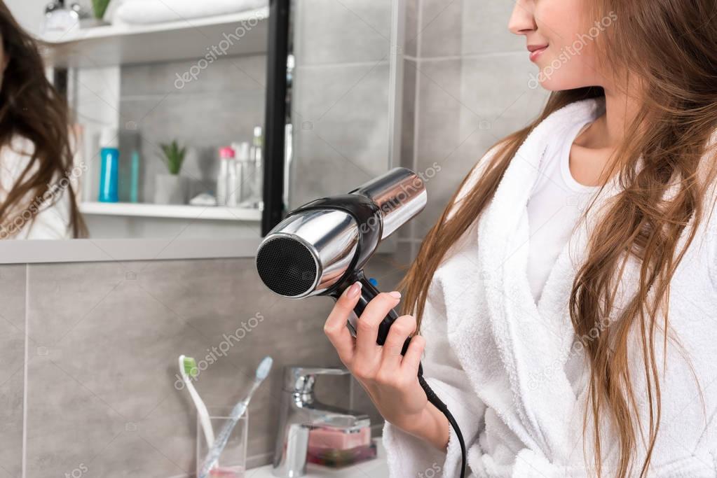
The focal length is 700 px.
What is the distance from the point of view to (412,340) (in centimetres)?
75

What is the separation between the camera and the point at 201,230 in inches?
58.5

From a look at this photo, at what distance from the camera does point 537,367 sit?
83 cm

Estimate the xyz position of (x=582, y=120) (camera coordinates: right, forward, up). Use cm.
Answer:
(32, 99, 17)

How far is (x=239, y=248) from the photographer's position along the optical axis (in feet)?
3.33

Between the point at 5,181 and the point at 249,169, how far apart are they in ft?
1.58

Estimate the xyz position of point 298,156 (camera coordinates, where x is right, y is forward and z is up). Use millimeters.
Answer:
(-111, 1313, 154)

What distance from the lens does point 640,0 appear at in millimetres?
833

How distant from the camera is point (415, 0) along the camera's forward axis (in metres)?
1.32

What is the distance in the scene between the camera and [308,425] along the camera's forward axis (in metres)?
1.06

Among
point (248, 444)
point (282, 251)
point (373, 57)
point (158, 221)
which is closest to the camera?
point (282, 251)

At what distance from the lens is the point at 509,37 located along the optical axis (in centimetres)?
123

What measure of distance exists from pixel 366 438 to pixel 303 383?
0.51 feet

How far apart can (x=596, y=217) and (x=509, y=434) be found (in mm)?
286

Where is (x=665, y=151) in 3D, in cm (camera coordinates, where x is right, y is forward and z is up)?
(36, 82, 10)

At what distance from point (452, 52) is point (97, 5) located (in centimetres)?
77

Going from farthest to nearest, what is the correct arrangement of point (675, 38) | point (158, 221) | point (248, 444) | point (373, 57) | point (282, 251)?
point (158, 221)
point (373, 57)
point (248, 444)
point (675, 38)
point (282, 251)

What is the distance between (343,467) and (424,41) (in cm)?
78

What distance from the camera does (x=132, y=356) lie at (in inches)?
35.2

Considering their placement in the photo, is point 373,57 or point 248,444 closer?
point 248,444

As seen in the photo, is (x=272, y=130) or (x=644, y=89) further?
(x=272, y=130)

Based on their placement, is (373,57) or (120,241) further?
(373,57)

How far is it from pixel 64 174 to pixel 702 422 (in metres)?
1.17
